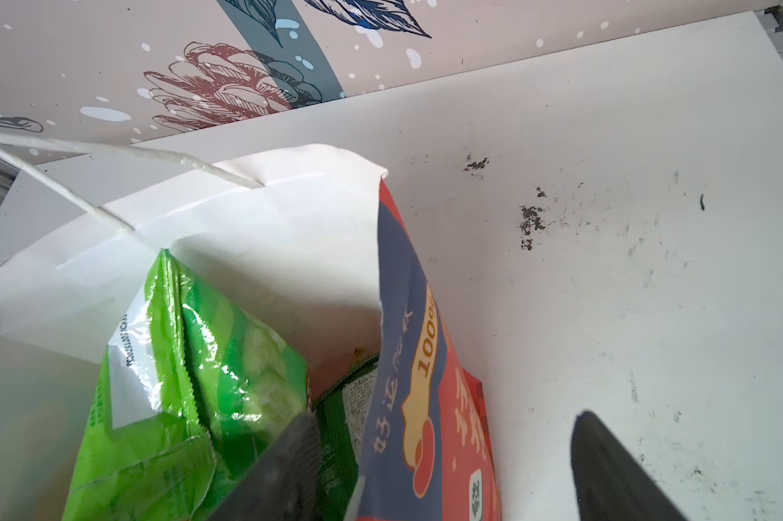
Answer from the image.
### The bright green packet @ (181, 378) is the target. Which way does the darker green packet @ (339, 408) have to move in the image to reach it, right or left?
left

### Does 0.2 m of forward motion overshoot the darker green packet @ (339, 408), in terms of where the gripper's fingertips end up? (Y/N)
Y

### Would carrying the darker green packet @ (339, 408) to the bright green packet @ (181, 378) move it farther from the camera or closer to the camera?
closer

